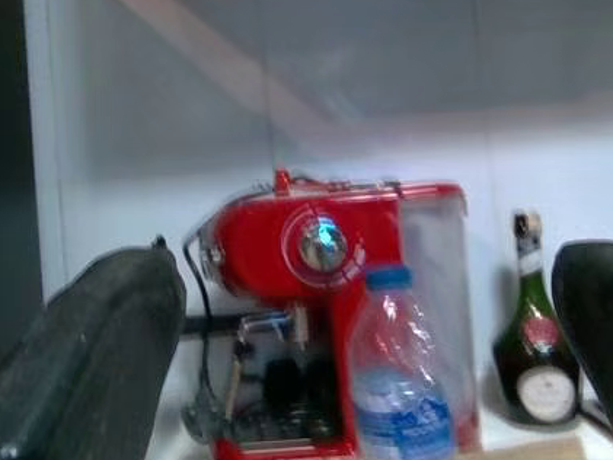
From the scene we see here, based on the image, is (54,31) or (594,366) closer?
(594,366)

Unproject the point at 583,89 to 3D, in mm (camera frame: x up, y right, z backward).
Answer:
(186, 368, -762)

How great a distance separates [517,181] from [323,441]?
418 mm

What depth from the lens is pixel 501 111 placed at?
753 mm

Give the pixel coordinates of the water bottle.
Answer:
(404,437)

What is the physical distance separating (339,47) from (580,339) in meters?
0.706

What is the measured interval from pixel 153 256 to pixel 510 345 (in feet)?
2.004

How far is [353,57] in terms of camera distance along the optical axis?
0.751 m

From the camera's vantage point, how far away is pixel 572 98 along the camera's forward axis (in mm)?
761

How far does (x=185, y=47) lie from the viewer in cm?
75.0

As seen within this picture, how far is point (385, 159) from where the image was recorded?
0.749m

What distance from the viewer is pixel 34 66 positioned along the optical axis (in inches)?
29.04

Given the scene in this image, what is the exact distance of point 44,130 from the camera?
0.739 metres

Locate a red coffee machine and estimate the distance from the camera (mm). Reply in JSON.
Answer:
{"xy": [321, 320], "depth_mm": 592}

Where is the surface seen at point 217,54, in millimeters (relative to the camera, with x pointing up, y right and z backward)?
(225, -113, -750)

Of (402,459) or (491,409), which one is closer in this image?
(402,459)

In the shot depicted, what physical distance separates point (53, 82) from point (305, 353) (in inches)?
18.29

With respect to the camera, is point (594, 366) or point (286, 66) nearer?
point (594, 366)

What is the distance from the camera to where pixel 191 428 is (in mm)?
566

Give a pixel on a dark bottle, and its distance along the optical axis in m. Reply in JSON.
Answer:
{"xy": [526, 341], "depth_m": 0.625}
